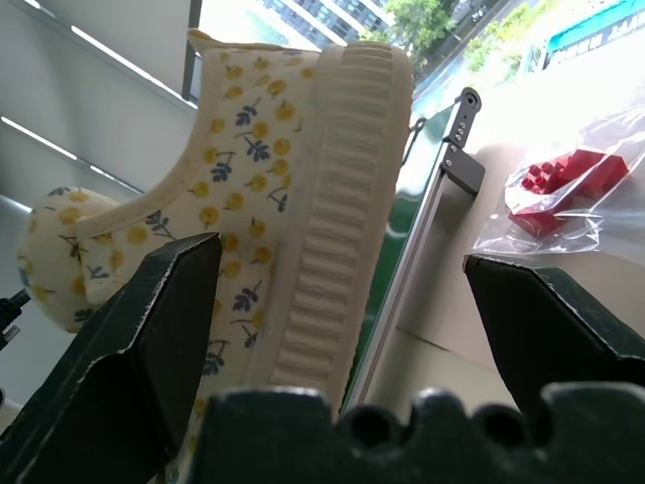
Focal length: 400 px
(1) In this picture, how far from the camera is the point at (x=624, y=198), in cm? A rough figure will do.
Solution: 31 cm
(2) How far is the point at (x=319, y=179) from where the picture was taken, in cm? A rough figure will do.
Solution: 10 cm
(3) How far away does the point at (x=327, y=85) sit from the point where this was shot, in cm? A rough figure will do.
Solution: 11 cm
(4) How far from the camera would you say the point at (x=371, y=230) is, in cm? A rough figure will do.
Solution: 10 cm
(5) Judge whether the point at (x=240, y=222) lies more than 20 cm away from the camera. (Y/N)
Solution: N
(6) Estimate depth: the point at (x=248, y=332). Report lengths in cm. A rough figure will do.
Solution: 11 cm
(7) From the camera, how far is the point at (x=250, y=292), in cm? A rough figure will do.
Solution: 11 cm
